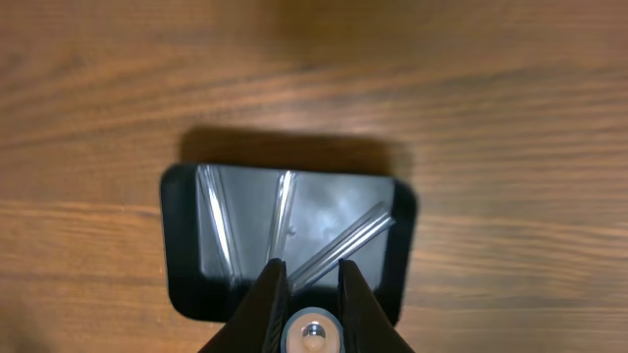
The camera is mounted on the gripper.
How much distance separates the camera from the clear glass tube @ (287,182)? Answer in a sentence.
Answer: Seen from the camera, the clear glass tube @ (287,182) lies at a depth of 10.6 inches.
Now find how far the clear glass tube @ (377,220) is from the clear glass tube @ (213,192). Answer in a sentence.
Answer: The real-world distance between the clear glass tube @ (213,192) and the clear glass tube @ (377,220) is approximately 5.6 inches.
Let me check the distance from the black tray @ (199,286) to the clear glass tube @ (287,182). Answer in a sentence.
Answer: Measured point to point, the black tray @ (199,286) and the clear glass tube @ (287,182) are 4.9 inches apart.
